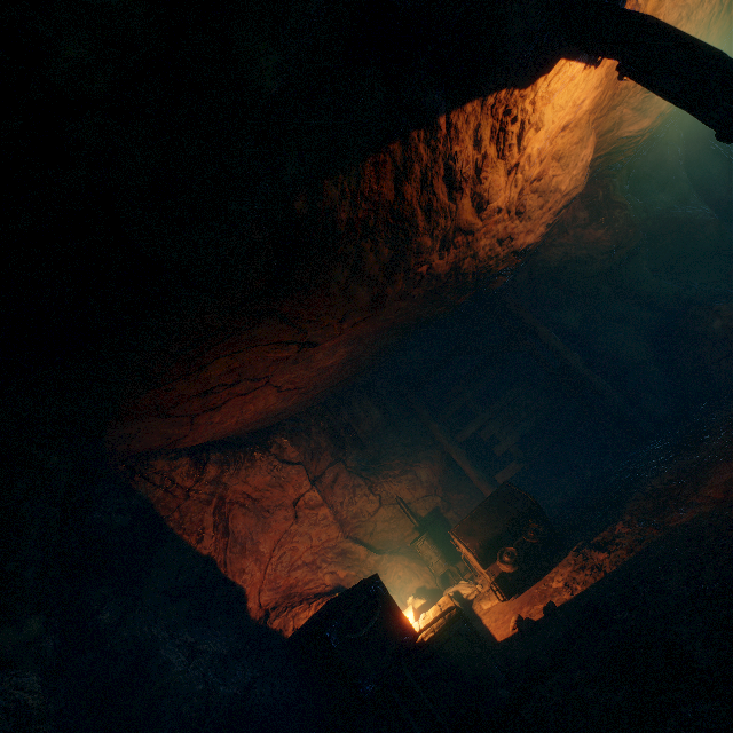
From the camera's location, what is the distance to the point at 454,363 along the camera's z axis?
10852 millimetres

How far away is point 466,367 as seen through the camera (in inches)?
428

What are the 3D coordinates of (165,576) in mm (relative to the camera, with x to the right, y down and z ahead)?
(-3355, 3508, 6117)

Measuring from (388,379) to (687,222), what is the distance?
8.45 metres

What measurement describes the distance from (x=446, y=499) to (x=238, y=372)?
716cm

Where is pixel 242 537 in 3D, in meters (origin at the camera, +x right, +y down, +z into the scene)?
(-2.63, 3.63, 7.76)

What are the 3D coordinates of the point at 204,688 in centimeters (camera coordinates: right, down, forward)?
(-224, 445, 506)

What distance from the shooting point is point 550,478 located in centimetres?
940

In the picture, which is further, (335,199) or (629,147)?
(629,147)

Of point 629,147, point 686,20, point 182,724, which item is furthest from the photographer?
point 629,147

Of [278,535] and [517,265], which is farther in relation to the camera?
[278,535]

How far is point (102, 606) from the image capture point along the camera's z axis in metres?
5.29

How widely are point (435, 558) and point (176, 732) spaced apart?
5.33 m

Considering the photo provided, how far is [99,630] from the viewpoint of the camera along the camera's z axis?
5.20 metres

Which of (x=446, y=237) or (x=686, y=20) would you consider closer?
(x=446, y=237)

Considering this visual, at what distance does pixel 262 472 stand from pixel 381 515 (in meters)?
3.57

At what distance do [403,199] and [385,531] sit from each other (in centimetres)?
844

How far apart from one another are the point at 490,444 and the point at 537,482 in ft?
5.10

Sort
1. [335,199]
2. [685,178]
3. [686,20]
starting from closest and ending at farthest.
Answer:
[335,199]
[686,20]
[685,178]

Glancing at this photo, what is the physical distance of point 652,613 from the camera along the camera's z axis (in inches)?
135

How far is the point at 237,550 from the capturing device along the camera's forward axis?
757 centimetres

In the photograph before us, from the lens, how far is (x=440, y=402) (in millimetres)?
10680

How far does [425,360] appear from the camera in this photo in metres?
10.2
